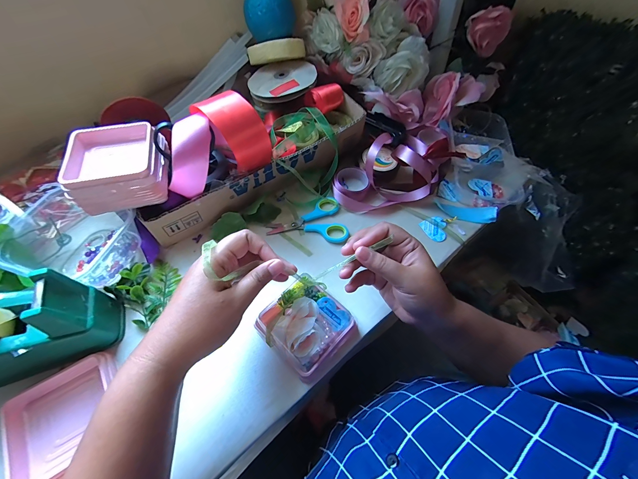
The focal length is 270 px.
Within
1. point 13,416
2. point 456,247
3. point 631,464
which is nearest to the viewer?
point 631,464

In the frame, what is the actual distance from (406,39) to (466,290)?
556mm

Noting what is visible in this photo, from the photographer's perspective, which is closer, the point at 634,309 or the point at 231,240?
the point at 231,240

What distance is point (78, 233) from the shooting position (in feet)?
1.222

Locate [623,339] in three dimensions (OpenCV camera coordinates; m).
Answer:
(0.978, 0.320, 0.870)

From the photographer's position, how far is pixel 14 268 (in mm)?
278

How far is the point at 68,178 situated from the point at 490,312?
2.650 ft

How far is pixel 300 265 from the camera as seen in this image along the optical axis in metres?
0.371

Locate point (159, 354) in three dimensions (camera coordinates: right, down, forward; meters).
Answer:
(-0.114, 0.082, 0.193)

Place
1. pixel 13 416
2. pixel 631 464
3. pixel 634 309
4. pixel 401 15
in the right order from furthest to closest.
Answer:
1. pixel 634 309
2. pixel 401 15
3. pixel 13 416
4. pixel 631 464

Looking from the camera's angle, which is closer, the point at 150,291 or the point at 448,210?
the point at 150,291

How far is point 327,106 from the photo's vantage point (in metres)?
0.438

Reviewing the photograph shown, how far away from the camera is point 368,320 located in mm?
332

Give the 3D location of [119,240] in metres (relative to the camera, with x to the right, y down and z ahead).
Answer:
(-0.267, 0.002, 0.361)

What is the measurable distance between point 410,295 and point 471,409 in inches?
4.21

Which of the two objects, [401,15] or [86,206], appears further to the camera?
[401,15]

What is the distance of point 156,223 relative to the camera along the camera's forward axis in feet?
1.081

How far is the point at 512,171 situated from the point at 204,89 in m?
0.556

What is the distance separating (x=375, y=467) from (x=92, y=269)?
1.258 ft

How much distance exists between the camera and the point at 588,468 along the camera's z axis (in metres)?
0.168

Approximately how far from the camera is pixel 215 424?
0.917 ft

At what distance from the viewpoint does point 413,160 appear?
392 mm

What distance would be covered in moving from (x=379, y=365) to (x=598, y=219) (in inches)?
29.20
